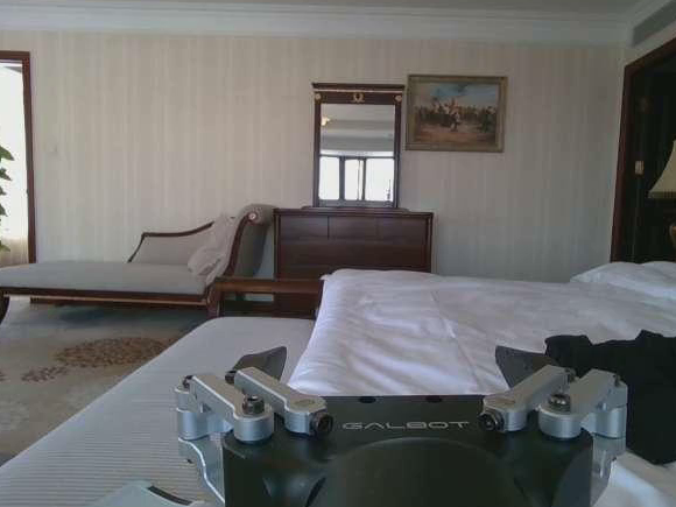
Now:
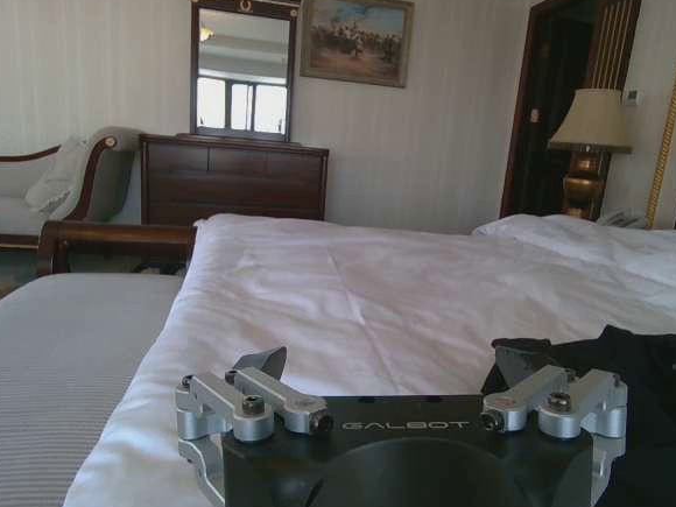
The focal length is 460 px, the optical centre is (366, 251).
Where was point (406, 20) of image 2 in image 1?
[500, 92]
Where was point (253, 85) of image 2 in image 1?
[363, 159]
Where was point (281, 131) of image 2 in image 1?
[390, 198]
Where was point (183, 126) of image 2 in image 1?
[307, 200]
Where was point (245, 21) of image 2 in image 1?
[357, 108]
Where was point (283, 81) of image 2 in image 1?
[391, 153]
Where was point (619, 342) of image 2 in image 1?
[649, 343]
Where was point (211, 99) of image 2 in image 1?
[329, 175]
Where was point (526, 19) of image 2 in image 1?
[621, 78]
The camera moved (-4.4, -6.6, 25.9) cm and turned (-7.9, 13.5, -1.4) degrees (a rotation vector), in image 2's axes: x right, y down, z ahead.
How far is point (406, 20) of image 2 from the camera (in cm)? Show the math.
Match in image 1: (500, 92)
Lens distortion: small
With the camera's turn undone = (500, 92) rotated by (7.9, -13.5, 1.4) degrees = (397, 27)
Parallax in x = 397 - 406 = -9 px, too small to triangulate
Depth ≈ 333.6 cm
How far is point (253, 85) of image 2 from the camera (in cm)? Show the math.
Match in image 1: (363, 159)
Lens distortion: small
With the camera's turn undone = (363, 159) rotated by (7.9, -13.5, 1.4) degrees = (253, 85)
Parallax in x = 253 - 253 = 0 px, too small to triangulate
Depth ≈ 318.0 cm
